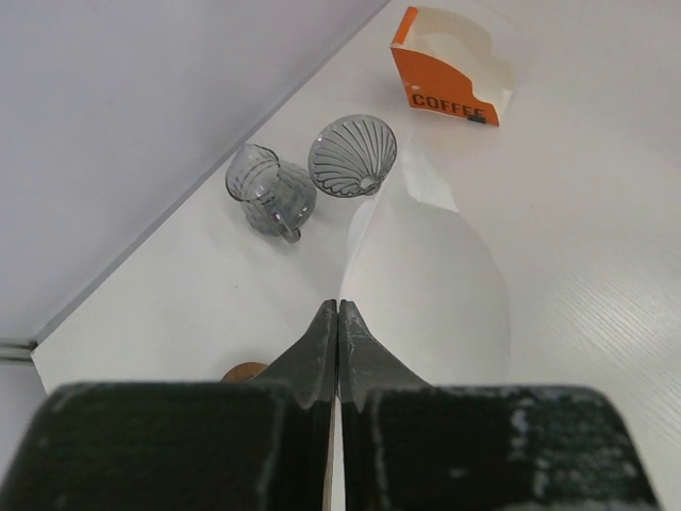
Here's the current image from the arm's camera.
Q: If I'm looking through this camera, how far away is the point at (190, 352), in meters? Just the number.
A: 0.58
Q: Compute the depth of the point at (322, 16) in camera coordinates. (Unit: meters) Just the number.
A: 0.61
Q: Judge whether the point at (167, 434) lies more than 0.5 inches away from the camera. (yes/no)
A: yes
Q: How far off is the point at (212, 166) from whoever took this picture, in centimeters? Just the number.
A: 67
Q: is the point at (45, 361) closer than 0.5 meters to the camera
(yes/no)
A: no
